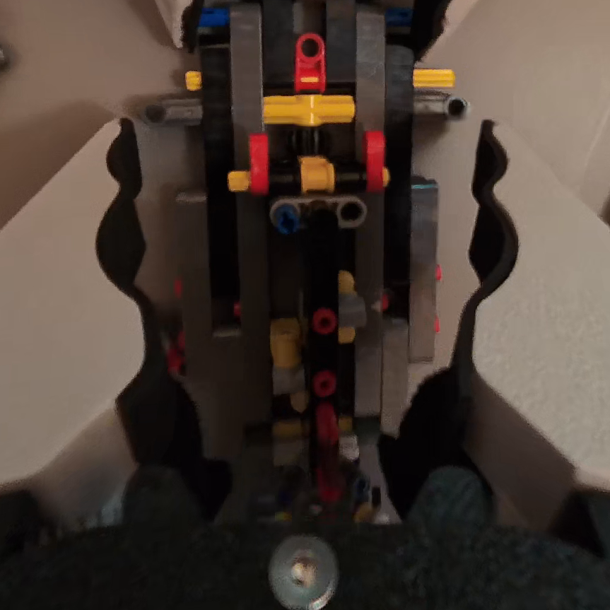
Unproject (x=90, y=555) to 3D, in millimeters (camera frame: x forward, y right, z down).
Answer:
(57, -19, 21)

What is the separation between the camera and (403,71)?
0.14 m

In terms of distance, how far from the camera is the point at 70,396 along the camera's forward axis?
0.241 feet

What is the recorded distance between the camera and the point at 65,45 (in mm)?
141

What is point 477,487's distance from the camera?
0.06m

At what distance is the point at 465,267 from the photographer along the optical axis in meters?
0.17

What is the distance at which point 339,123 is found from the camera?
142 millimetres

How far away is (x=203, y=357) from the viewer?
0.17 m

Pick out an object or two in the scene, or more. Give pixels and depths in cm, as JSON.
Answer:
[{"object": "assembly", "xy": [311, 161], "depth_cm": 13.6}]

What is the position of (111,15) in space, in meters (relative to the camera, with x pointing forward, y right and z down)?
(0.139, -0.052, -0.078)

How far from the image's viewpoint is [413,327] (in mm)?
164
